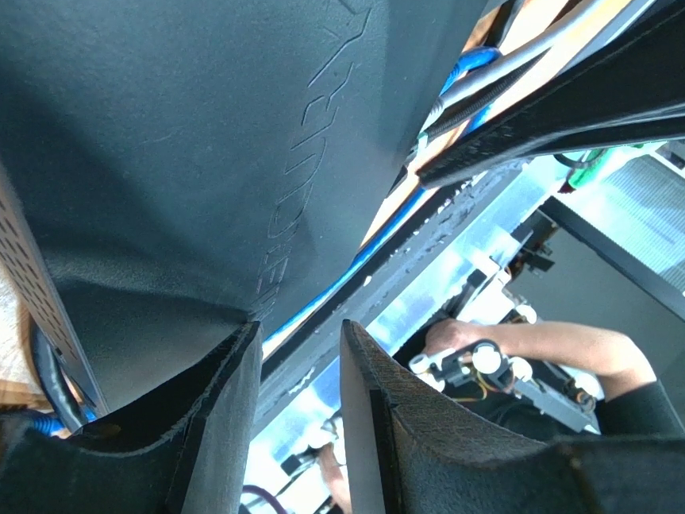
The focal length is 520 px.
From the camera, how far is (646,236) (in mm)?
3571

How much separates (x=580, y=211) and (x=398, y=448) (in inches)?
154.31

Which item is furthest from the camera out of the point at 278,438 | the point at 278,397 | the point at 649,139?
the point at 278,438

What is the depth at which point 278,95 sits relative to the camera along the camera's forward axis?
0.080m

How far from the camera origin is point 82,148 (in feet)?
0.197

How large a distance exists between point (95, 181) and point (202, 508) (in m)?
0.048

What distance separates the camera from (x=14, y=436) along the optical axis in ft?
0.099

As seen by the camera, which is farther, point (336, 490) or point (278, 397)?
point (336, 490)

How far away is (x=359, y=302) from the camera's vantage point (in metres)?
0.376

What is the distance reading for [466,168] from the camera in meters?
0.133

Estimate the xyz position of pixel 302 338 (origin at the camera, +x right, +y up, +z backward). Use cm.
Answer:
(-2.7, -5.4, -34.1)

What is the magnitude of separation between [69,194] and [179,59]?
0.073 ft

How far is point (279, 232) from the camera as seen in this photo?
119 millimetres

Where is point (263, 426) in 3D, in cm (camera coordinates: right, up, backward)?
(-6.7, -14.4, -43.0)

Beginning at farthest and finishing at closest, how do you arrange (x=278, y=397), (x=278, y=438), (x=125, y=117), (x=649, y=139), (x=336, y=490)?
(x=336, y=490) > (x=278, y=438) > (x=278, y=397) > (x=649, y=139) > (x=125, y=117)

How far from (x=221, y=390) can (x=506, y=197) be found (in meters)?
0.489

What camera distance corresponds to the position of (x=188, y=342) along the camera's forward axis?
4.98 inches

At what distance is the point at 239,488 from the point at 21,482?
95mm

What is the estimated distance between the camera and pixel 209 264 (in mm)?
105

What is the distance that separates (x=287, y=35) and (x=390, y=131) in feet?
0.182

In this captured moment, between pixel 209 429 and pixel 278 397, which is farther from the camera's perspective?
pixel 278 397

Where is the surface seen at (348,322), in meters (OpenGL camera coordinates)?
(0.001, -0.019, -0.148)

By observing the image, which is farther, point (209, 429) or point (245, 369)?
point (245, 369)
